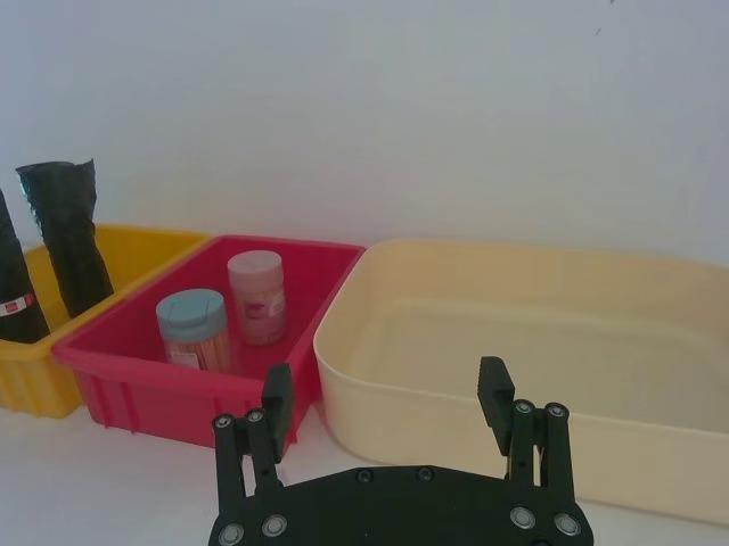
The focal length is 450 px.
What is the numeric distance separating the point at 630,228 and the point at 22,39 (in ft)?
2.369

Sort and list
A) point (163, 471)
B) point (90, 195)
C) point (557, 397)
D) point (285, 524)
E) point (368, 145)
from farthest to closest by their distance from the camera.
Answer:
point (368, 145), point (90, 195), point (557, 397), point (163, 471), point (285, 524)

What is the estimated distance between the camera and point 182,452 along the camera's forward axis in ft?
1.025

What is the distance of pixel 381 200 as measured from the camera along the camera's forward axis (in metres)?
0.529

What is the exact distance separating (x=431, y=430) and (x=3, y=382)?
0.319 meters

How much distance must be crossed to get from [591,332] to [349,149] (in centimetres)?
31.9

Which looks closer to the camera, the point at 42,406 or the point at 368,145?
the point at 42,406

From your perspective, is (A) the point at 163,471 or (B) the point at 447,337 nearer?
(A) the point at 163,471

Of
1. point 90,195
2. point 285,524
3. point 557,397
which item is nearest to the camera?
point 285,524

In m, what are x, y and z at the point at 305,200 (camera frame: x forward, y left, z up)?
(0.555, 0.075, 0.089)

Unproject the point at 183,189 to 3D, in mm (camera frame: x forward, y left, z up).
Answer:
(589, 241, 111)

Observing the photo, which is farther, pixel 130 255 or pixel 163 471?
pixel 130 255

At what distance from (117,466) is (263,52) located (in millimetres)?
419

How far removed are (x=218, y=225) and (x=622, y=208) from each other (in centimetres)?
48.4

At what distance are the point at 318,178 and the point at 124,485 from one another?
368 millimetres

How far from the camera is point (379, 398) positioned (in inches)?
10.33

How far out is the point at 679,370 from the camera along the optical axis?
370 millimetres

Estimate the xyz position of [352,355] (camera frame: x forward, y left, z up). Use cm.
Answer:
(40.2, 1.3, -7.4)

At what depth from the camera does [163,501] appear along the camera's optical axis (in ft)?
0.920

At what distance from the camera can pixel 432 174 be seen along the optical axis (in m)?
0.497

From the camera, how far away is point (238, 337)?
441 millimetres

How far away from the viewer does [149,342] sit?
39.7 centimetres

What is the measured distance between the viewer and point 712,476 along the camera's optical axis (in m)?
0.234
